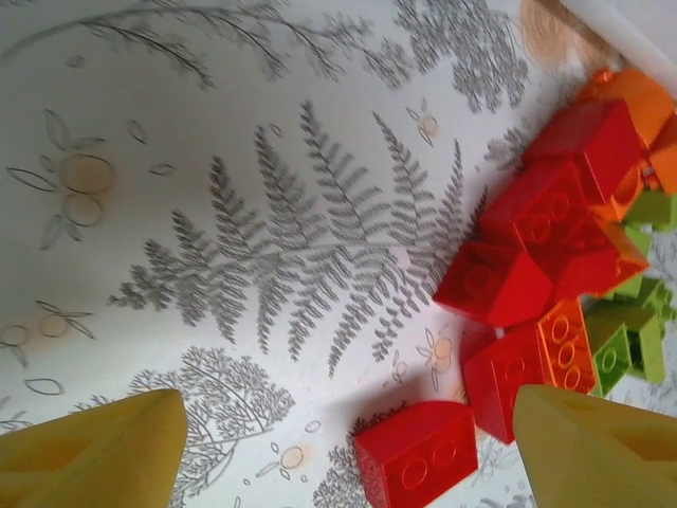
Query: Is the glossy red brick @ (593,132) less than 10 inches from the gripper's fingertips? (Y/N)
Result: Y.
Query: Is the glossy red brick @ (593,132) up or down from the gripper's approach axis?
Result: Up.
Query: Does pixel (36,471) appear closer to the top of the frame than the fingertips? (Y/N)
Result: N.
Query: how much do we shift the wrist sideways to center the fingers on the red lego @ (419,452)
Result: Right: 2.8 centimeters.
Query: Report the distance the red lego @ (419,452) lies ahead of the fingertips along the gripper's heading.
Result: Approximately 4.1 centimeters.
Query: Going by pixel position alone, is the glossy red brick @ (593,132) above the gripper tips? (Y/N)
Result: Y.
